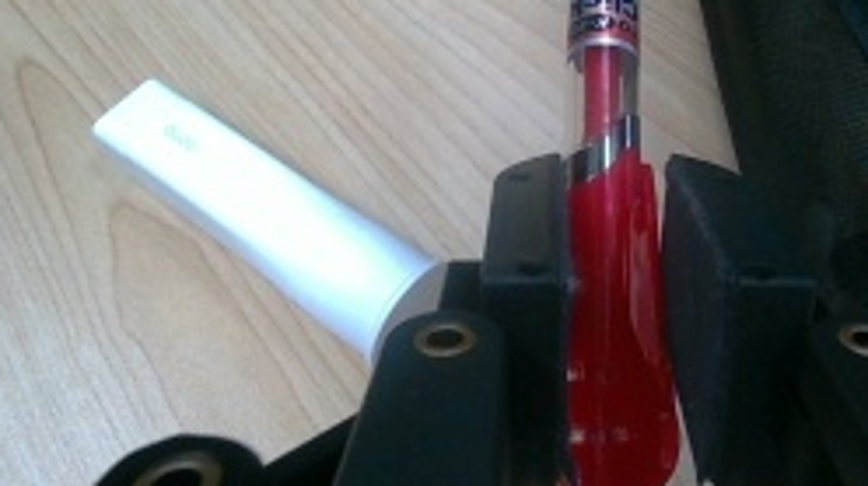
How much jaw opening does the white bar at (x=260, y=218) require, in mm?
22mm

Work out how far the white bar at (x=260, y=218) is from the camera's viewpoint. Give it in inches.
6.3in

